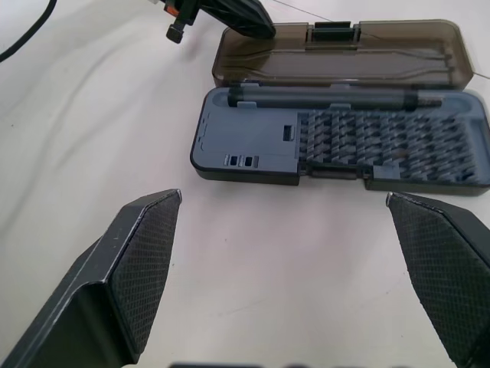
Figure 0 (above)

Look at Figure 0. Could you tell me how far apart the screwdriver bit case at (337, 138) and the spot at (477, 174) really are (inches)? Around 3.5 inches.
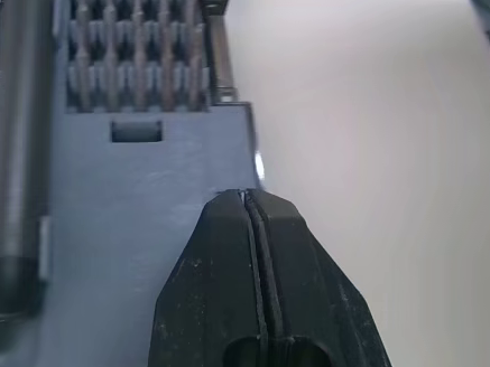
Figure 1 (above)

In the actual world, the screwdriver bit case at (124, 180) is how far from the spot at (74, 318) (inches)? Around 1.3 inches.
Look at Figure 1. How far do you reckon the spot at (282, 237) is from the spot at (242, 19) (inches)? Around 4.2 inches.
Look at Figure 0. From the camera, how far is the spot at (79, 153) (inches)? Around 10.1 inches.
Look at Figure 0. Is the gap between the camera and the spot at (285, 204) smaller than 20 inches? Yes.
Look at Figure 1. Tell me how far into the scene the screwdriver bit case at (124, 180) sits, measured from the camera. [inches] Around 4.3 inches.
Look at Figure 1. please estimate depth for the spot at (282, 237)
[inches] Around 2.8 inches.
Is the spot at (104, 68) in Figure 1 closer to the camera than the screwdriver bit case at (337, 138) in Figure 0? Yes.
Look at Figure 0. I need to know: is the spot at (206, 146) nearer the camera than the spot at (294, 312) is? No.
